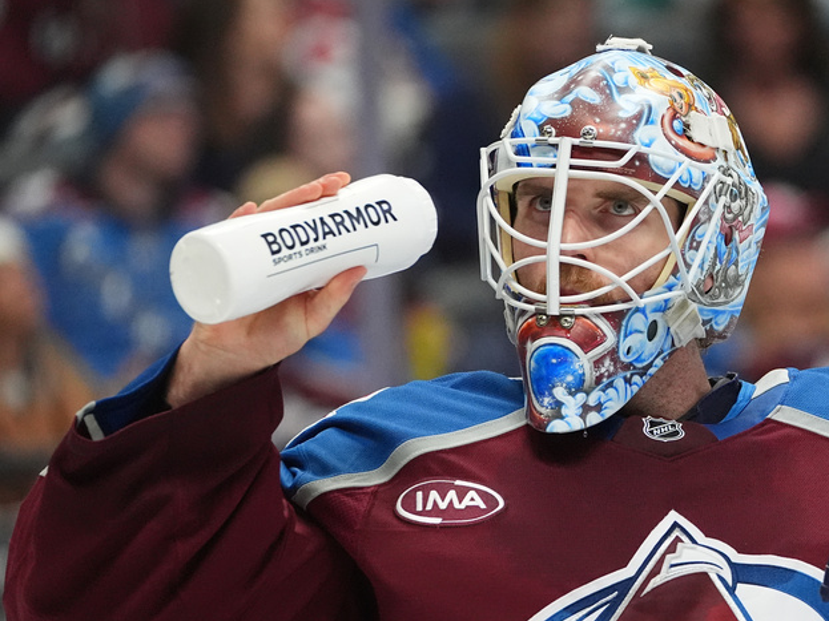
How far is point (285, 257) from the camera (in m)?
10.291
